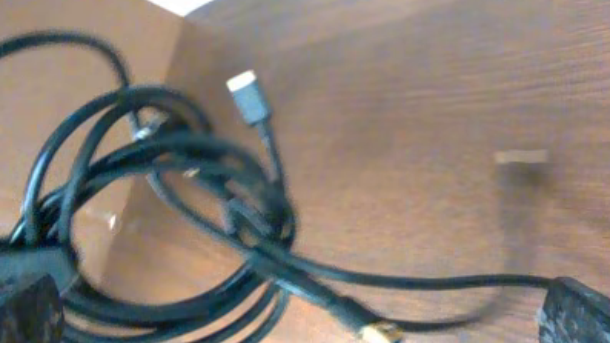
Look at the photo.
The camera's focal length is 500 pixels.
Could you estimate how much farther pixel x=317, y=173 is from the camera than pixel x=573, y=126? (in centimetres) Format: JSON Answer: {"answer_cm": 19.5}
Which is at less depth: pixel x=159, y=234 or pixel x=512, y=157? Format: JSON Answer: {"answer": "pixel x=512, y=157"}
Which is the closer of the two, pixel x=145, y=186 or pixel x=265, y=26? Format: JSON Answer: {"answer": "pixel x=265, y=26"}
